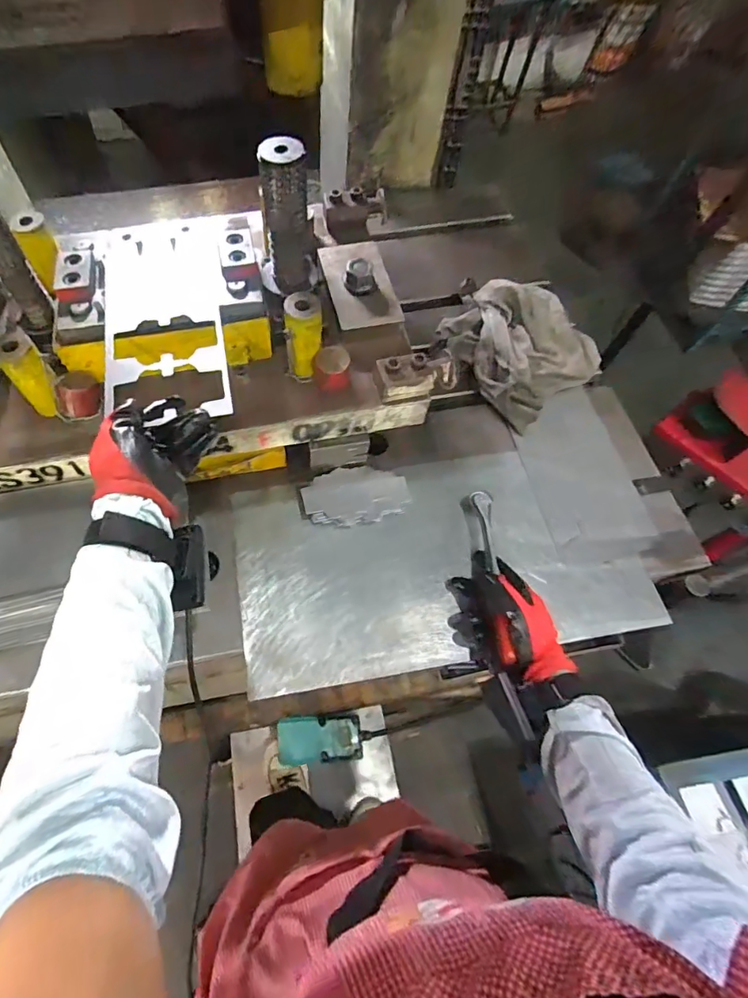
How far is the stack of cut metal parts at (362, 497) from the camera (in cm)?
65.8
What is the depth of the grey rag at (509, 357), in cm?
74.9
